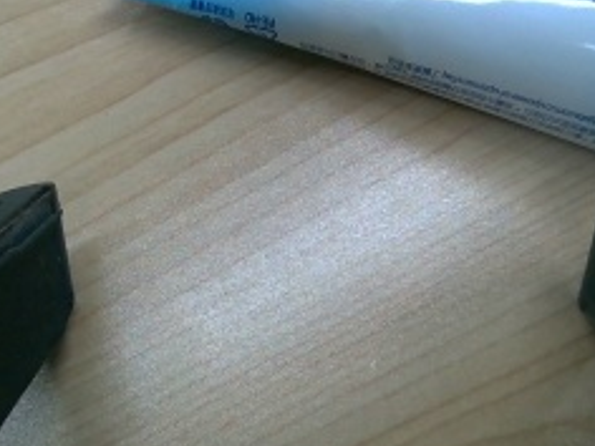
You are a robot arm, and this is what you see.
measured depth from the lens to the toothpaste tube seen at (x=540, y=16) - 9.1 centimetres
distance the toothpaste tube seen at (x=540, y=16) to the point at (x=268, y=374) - 7.6 centimetres
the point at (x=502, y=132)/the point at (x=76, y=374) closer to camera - the point at (x=76, y=374)
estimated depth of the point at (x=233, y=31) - 12.3 centimetres
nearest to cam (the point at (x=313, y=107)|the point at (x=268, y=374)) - the point at (x=268, y=374)
